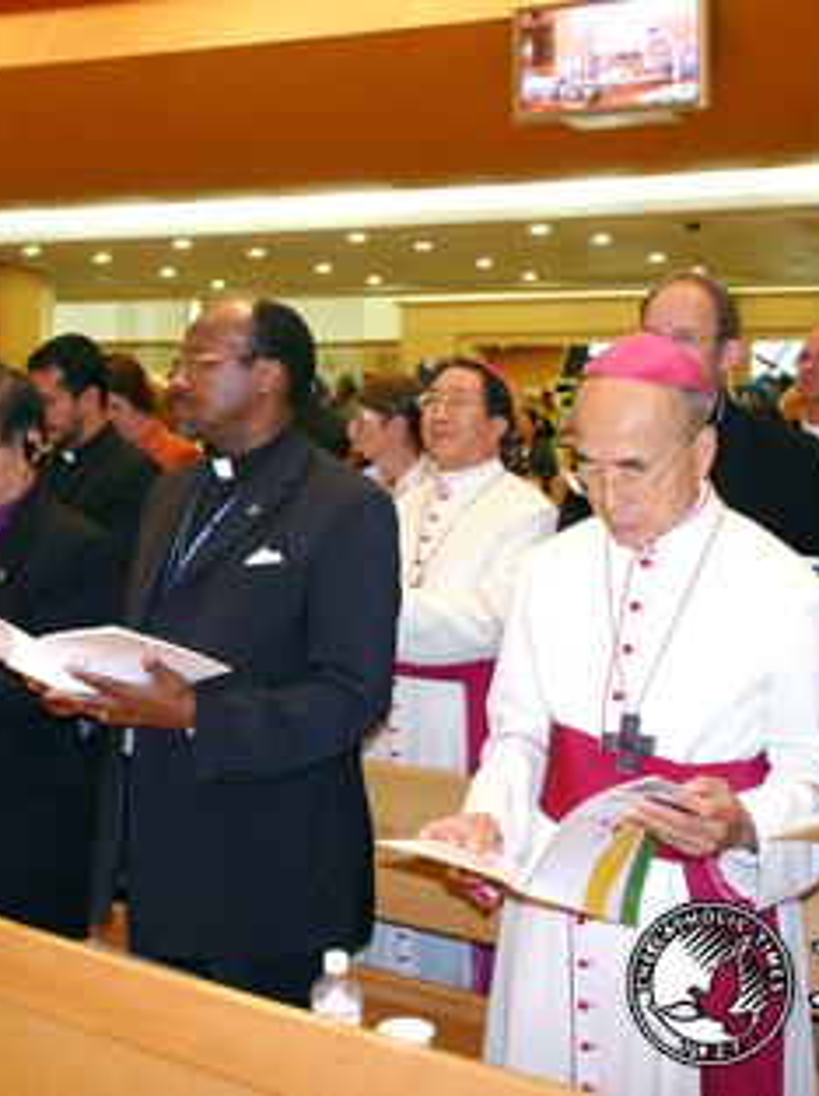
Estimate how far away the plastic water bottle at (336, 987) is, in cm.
180.4
